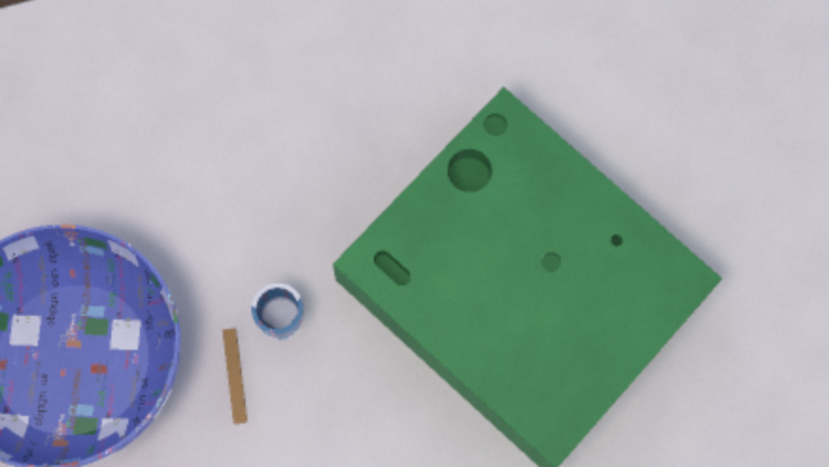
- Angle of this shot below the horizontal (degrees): 77
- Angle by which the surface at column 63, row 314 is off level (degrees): 0
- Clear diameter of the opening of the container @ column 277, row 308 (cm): 3
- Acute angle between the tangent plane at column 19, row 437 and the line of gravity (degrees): 40
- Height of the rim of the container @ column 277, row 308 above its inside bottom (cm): 3
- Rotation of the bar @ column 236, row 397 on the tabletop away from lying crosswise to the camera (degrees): 81
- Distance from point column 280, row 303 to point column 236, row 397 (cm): 7
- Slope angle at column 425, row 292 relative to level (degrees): 0
